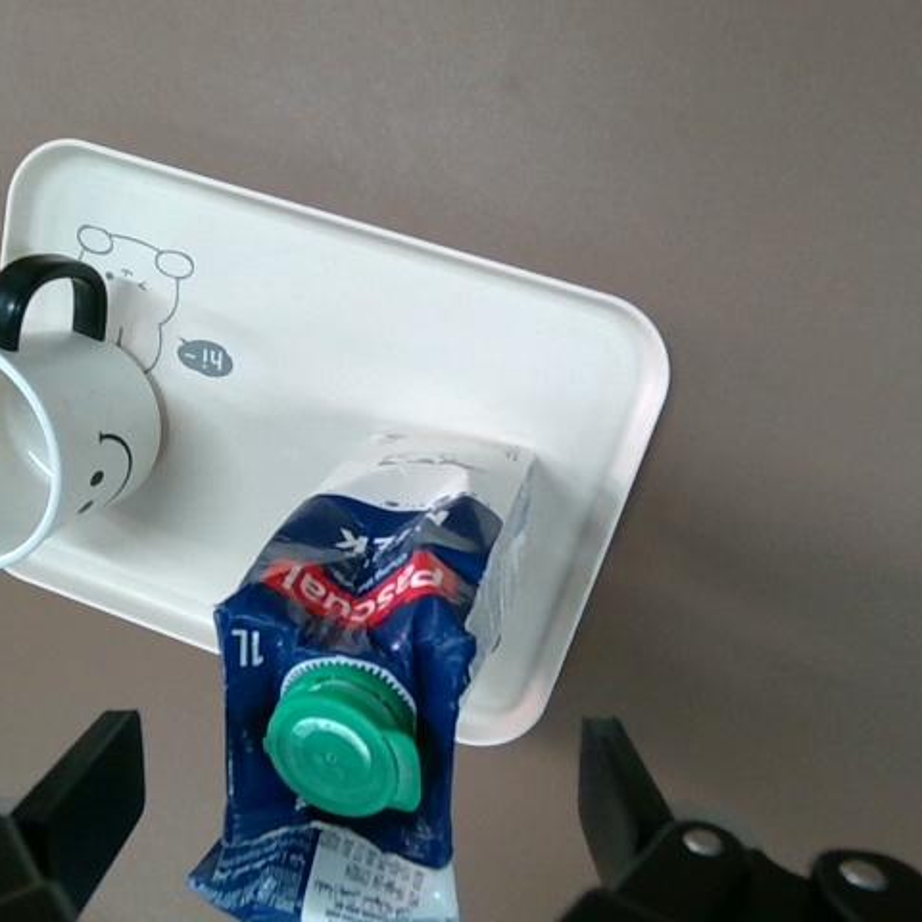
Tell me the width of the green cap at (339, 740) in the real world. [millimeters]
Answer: Approximately 32 mm.
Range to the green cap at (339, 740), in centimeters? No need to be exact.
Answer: Looks like 15 cm.
